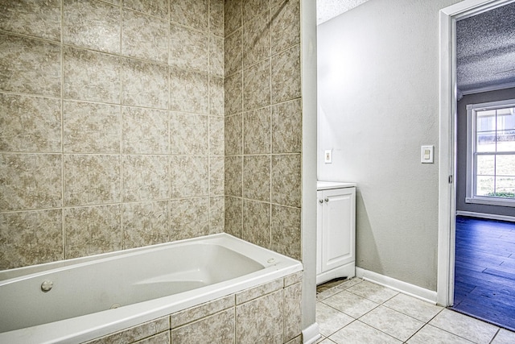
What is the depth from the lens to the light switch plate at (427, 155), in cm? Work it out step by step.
Edges: (427, 145), (427, 163)
Real size across the line of sight ≈ 13.3 cm
Apparent size = 163 − 145 = 18 px
Focal length ≈ 280 px
Distance = focal length × real size / apparent size = 280 × 13.3 / 18 = 206.9 cm
